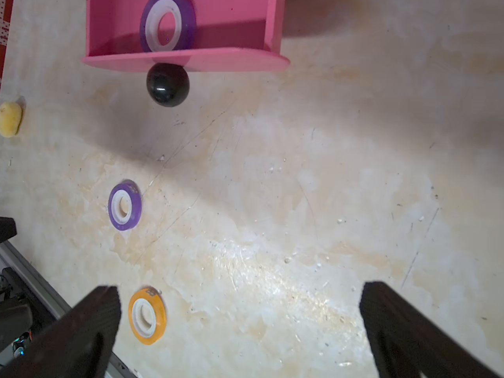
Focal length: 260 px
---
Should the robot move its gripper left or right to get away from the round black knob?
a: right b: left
a
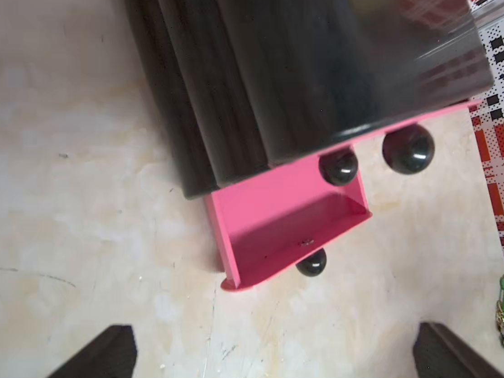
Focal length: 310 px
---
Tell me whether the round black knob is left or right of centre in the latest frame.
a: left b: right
b
